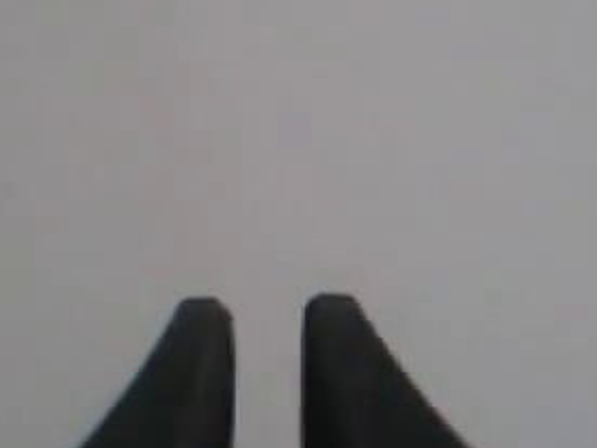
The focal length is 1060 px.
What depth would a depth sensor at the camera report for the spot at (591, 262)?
The spot at (591, 262) sits about 32.5 centimetres away.
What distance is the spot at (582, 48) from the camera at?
33.1 centimetres.
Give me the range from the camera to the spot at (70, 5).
I'd estimate 33.1 centimetres.
